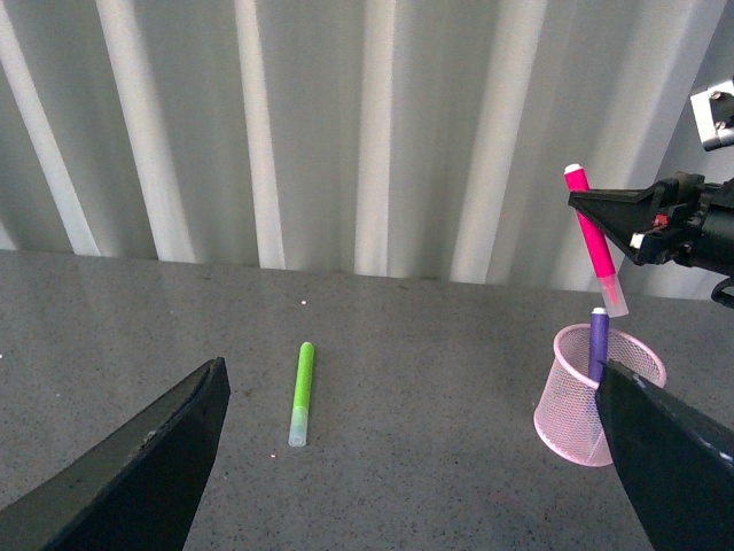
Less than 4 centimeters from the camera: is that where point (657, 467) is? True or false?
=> false
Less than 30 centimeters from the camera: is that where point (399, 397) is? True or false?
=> false
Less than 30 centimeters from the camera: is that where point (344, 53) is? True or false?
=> false
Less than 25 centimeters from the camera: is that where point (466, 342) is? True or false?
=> false
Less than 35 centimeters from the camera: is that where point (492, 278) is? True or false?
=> false
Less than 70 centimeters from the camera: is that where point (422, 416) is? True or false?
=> true
